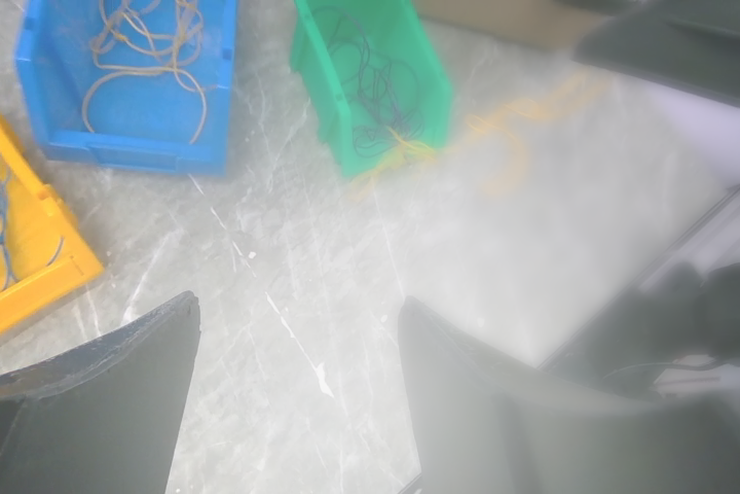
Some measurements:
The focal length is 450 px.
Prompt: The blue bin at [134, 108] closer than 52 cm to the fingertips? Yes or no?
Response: yes

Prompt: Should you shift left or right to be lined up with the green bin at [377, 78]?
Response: right

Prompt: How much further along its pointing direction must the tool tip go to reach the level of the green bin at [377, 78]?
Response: around 38.9 cm

